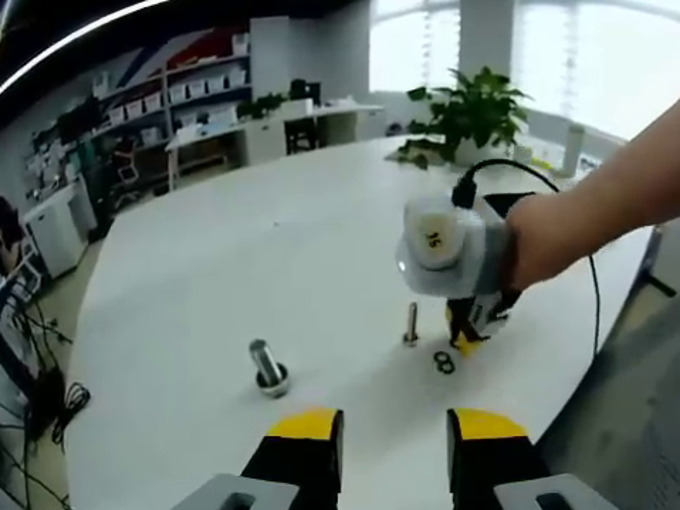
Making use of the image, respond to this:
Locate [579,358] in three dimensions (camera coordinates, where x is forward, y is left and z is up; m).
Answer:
(0.266, -0.292, -0.126)

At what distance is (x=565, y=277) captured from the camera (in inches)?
15.76

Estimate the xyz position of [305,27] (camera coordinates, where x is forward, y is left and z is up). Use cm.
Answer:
(422.1, 80.3, 403.2)

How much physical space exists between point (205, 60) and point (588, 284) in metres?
5.555

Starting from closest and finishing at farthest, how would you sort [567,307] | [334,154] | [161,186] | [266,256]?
[567,307] < [266,256] < [334,154] < [161,186]

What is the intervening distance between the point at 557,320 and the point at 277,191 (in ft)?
2.434

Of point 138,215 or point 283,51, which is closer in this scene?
point 138,215

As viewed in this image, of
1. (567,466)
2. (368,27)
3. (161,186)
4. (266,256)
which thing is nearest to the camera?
(266,256)

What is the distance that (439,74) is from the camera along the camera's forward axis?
275.6 centimetres

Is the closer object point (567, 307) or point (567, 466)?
point (567, 307)

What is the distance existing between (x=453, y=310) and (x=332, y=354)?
146 mm

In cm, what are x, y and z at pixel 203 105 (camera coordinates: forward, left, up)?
(428.6, 240.1, 251.5)

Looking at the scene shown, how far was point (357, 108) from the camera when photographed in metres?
2.995

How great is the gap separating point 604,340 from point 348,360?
0.350m

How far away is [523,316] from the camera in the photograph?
0.344 meters

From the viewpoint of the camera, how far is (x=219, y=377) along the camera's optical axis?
0.318 metres

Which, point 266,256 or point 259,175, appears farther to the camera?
point 259,175

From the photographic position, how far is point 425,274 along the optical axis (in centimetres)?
19.5

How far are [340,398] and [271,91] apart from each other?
17.744 ft

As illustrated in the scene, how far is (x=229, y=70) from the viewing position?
13.736 ft

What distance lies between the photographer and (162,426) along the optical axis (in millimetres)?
257

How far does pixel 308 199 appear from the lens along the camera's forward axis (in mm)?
747

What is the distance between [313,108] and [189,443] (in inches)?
137.35
